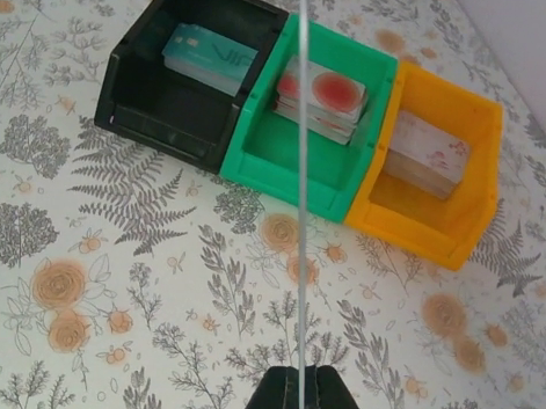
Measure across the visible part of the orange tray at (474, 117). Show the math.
Actual size ≈ 12.0 cm
Opposite edges: (376, 147), (496, 189)
Size in pixels = √((496 − 376)² + (189 − 147)²) = 127 px
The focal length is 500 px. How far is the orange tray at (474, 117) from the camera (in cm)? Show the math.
Depth = focal length × actual size / size in pixels = 500 × 12.0 / 127 = 47.2 cm
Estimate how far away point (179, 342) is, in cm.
39.9
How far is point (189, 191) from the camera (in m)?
0.467
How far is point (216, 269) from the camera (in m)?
0.437
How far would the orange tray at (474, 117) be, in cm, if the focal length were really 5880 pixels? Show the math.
Depth = focal length × actual size / size in pixels = 5880 × 12.0 / 127 = 555.6 cm
